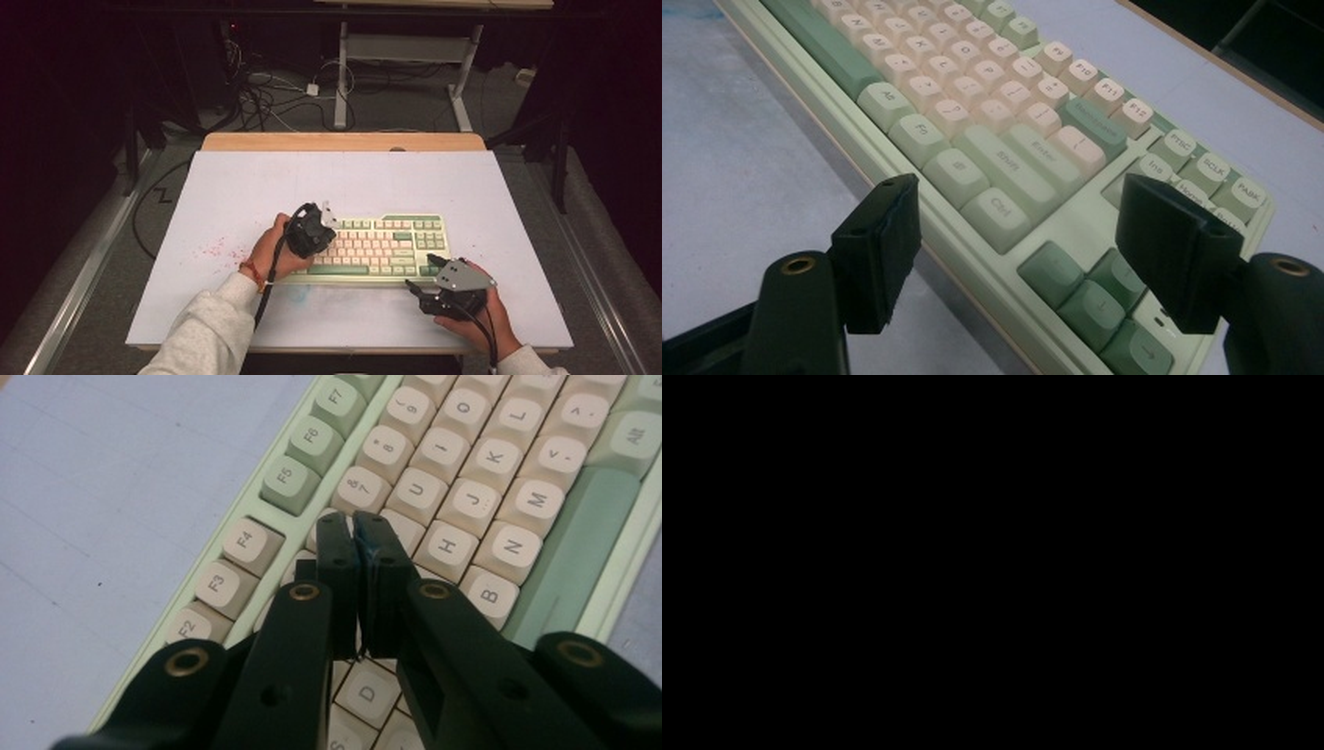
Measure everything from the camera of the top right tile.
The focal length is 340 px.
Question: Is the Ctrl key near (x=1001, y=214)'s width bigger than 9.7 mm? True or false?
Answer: True

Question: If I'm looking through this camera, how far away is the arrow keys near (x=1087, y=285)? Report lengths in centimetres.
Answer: 11.7

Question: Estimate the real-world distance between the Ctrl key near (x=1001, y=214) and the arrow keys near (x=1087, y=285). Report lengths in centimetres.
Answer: 3.9

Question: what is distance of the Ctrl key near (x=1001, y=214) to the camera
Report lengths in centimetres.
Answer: 12.5

